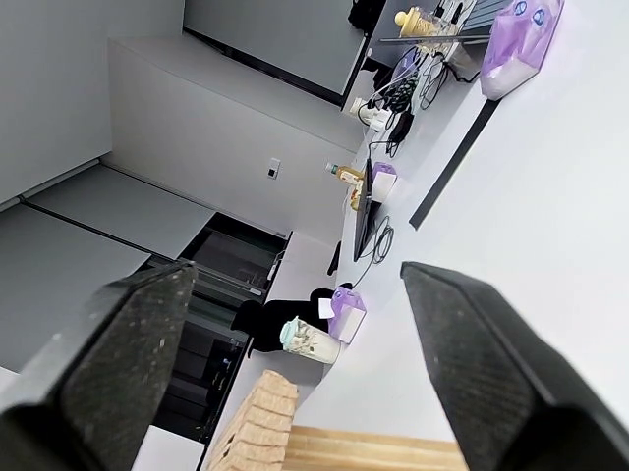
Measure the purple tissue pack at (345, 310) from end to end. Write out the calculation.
Actual size: about 12.1 cm
Endpoints: (334, 337), (354, 292)
Size in the image = sqrt((354 - 334)^2 + (337 - 292)^2) = 49 px
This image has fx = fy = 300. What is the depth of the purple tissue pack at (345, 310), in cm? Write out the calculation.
Distance = focal length * actual size / size in the image = 300 * 12.1 / 49 = 74.1 cm
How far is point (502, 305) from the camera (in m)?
0.07
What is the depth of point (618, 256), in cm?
22.5
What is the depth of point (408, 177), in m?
0.81
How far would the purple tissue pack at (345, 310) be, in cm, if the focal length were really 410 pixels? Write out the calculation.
Distance = focal length * actual size / size in the image = 410 * 12.1 / 49 = 101.2 cm
